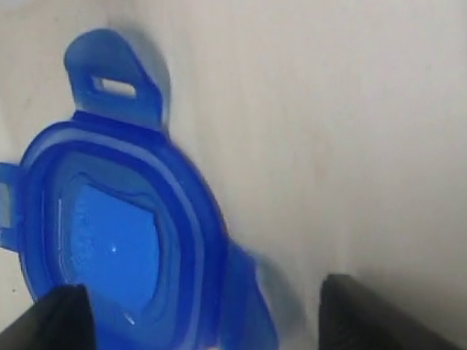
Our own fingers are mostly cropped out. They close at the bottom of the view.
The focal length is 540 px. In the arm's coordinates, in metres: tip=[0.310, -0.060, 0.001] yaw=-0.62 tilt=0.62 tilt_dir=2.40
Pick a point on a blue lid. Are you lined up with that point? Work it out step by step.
Blue lid: pixel (105, 208)
Going straight down, the gripper lands at: (261, 299)
Gap right in the picture ≈ -0.056 m
Gap up in the picture ≈ 0.015 m
Picture right, in the arm's axes = (cos(yaw), sin(yaw)) = (cos(-0.62), sin(-0.62)) = (0.814, -0.581)
Picture up, in the arm's axes = (-sin(yaw), cos(yaw)) = (0.581, 0.814)
Move = gap right * picture right + gap up * picture up = -0.056 * (0.814, -0.581) + 0.015 * (0.581, 0.814) = (-0.037, 0.045) m
Goal = tip + move = (0.310, -0.060) + (-0.037, 0.045) = (0.273, -0.015) m
Length of the move = sqrt((-0.037)^2 + 0.045^2) = 0.058 m
Lined up (within 0.02 m)? 0.058 >= 0.02, so no
